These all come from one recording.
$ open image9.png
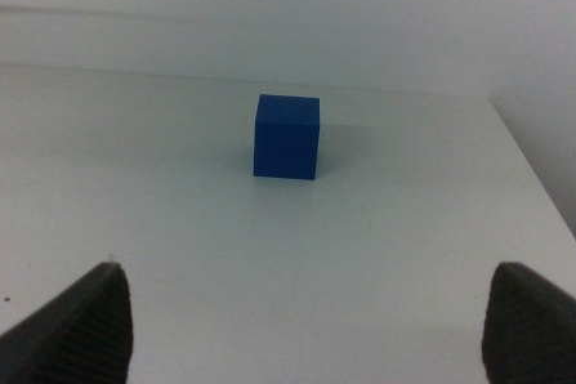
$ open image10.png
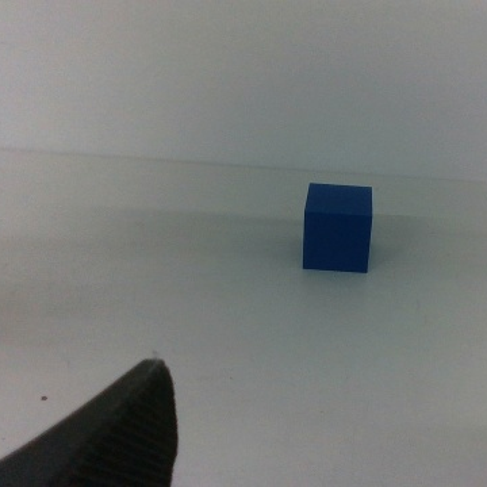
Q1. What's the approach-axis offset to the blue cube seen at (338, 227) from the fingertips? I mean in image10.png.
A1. The blue cube seen at (338, 227): 13.1 in.

